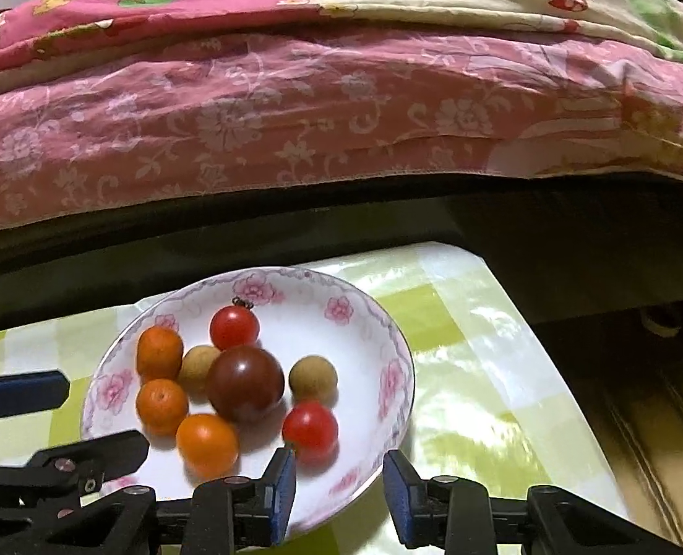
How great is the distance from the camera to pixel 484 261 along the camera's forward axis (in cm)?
33.5

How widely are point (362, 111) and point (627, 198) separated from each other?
0.250 meters

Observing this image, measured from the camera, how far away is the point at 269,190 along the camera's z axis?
0.322m

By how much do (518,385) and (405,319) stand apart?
0.085m

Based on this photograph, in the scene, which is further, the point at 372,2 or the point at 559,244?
the point at 559,244

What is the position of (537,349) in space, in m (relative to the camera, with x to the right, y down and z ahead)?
(0.122, 0.042, 0.265)

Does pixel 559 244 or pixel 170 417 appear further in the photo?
pixel 559 244

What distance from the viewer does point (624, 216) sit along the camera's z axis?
1.196 ft

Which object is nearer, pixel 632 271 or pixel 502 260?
pixel 502 260

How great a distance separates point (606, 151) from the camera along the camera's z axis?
0.331 m

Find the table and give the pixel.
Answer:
(463,346)

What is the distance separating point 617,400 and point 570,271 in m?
0.304

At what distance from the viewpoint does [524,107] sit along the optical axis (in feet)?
1.008

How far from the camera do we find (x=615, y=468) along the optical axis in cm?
47.4

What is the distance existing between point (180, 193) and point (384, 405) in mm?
203

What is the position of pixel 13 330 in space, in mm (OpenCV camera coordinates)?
(-271, 32, 308)

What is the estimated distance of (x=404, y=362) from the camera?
22.9cm

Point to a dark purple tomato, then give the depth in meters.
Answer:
(245, 382), 0.221 meters

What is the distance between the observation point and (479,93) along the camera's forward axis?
0.988ft
